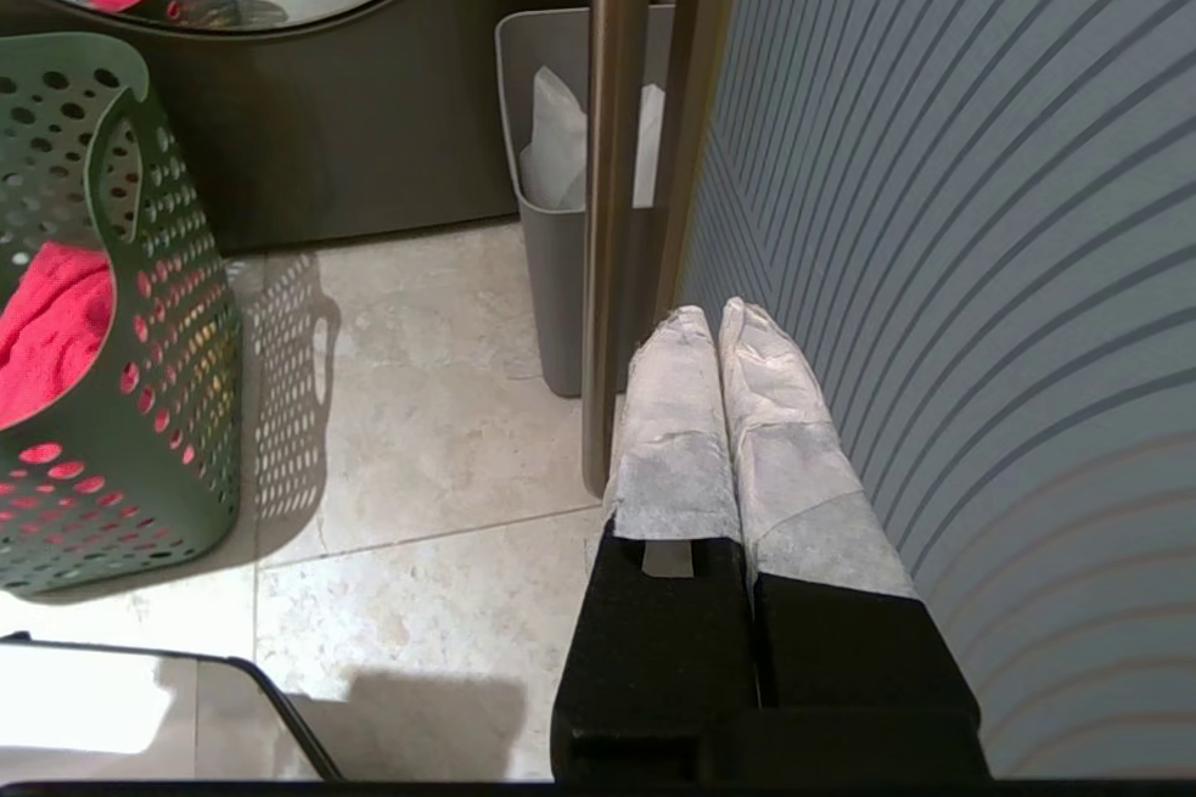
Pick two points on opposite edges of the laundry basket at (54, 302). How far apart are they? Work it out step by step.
Actual size ~ 46.2 cm
Endpoints: (54, 35), (54, 588)
Size in pixels = 588 - 35 = 553 px
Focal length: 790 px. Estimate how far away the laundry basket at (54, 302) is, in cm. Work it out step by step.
Distance from the camera = focal length * actual size / size in pixels = 790 * 46.2 / 553 = 66.0 cm
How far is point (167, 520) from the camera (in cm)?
63.3
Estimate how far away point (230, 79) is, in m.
0.722
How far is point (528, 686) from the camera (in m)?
0.682
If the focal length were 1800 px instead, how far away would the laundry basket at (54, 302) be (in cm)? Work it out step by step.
Distance from the camera = focal length * actual size / size in pixels = 1800 * 46.2 / 553 = 150.4 cm
